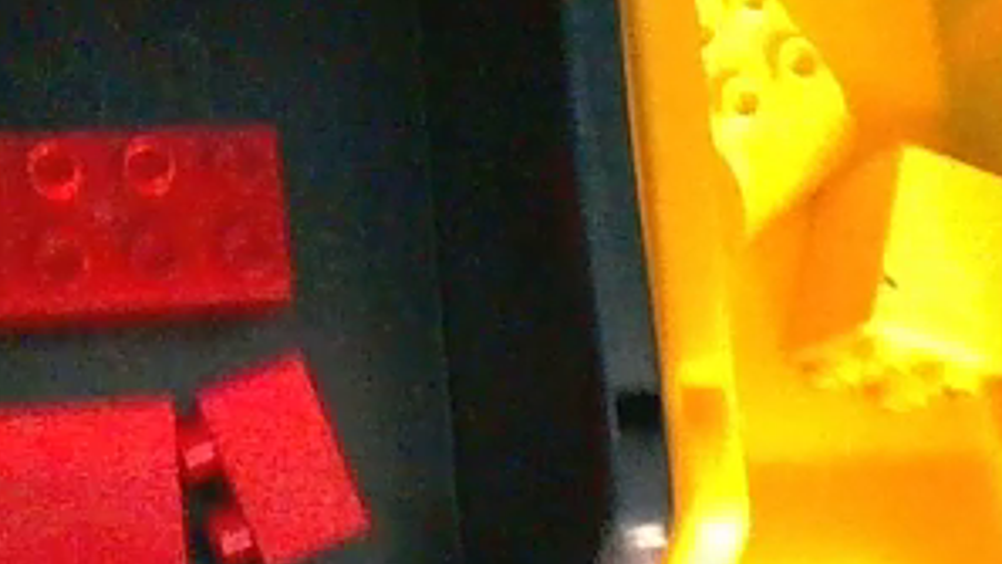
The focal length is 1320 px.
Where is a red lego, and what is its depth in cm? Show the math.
Pixel: (48, 231)
Edges: (96, 133), (108, 322)
Size in pixels = √((108 - 96)² + (322 - 133)²) = 189 px
Real size ≈ 3.3 cm
Distance from the camera = focal length · real size / size in pixels = 1320 · 3.3 / 189 = 23.0 cm
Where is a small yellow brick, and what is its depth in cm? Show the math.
Pixel: (919, 248)
Edges: (891, 407), (937, 154)
Size in pixels = √((937 - 891)² + (407 - 154)²) = 257 px
Real size ≈ 5.1 cm
Distance from the camera = focal length · real size / size in pixels = 1320 · 5.1 / 257 = 26.2 cm
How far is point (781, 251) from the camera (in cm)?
27.8
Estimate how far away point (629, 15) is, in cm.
19.6
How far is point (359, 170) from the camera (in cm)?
26.0
